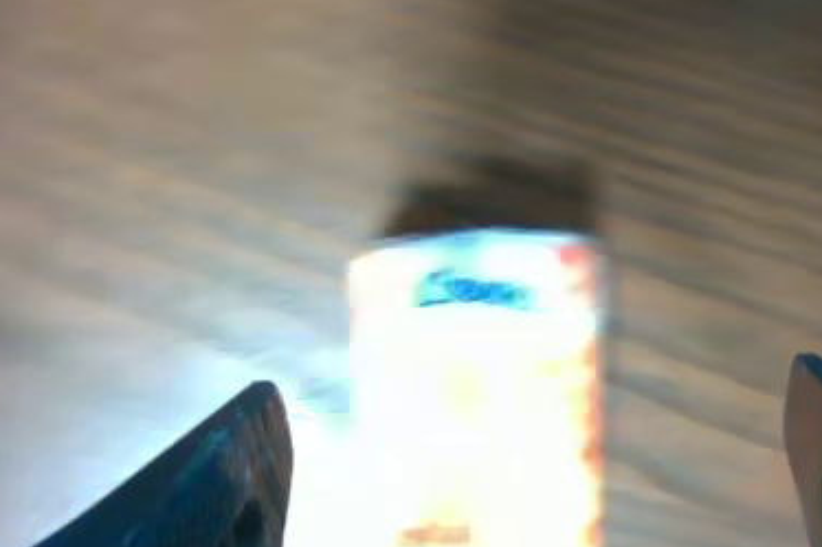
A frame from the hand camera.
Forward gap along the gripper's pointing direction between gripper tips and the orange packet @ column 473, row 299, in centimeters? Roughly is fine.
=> 5
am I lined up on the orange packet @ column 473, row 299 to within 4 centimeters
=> yes
